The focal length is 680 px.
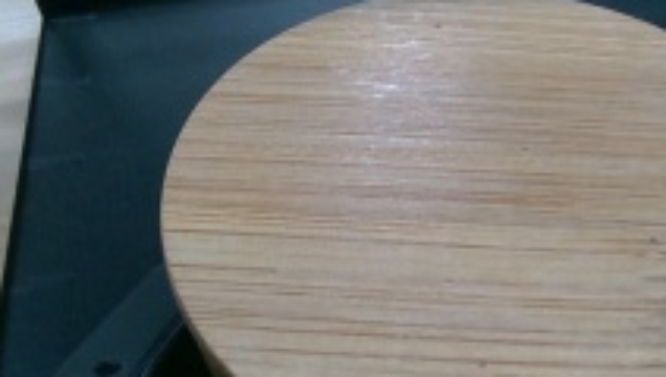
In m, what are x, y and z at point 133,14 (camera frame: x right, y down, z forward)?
(-0.075, -0.066, 0.275)

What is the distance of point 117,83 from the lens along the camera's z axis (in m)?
0.246

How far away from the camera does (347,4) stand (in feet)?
0.907

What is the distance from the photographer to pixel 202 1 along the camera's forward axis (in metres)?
0.280

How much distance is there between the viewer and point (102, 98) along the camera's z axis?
240mm

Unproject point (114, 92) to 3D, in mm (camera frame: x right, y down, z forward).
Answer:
(-73, -32, 243)

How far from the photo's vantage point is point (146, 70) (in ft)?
0.821

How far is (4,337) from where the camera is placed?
0.178m

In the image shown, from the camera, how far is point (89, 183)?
0.213 m

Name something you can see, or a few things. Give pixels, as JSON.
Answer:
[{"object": "lid", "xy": [507, 249]}]

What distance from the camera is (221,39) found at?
26.2 cm
